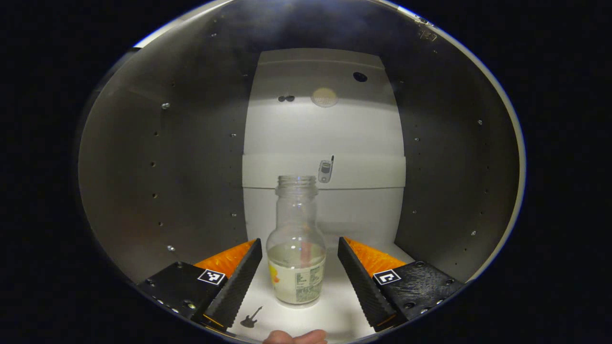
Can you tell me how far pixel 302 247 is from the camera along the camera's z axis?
122 millimetres

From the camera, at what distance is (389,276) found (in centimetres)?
6.2

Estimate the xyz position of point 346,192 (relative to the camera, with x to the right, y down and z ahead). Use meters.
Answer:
(0.077, 0.043, 0.279)

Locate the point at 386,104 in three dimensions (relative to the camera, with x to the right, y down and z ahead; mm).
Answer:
(185, -177, 286)

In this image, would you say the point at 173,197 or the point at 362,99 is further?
the point at 362,99

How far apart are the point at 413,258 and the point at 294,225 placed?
0.895ft

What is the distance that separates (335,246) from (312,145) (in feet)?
0.771

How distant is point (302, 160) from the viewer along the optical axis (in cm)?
27.8

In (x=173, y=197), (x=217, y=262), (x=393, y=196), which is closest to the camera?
(x=217, y=262)

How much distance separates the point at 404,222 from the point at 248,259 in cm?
30.9

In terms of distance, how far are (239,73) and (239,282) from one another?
362 mm

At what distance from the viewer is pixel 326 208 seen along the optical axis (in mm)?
278

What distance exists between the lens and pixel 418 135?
0.230m

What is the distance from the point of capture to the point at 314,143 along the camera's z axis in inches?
11.18

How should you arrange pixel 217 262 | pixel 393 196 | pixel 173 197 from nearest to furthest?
pixel 217 262
pixel 173 197
pixel 393 196

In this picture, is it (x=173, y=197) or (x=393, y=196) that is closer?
(x=173, y=197)

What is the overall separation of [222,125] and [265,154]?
0.104 m

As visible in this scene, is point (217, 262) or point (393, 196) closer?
point (217, 262)

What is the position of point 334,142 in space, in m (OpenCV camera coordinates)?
(0.055, -0.064, 0.285)

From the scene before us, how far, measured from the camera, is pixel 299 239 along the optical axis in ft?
0.412

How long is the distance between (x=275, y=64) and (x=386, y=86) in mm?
277

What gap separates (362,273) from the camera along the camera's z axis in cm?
7.8

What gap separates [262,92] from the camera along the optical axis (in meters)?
0.286
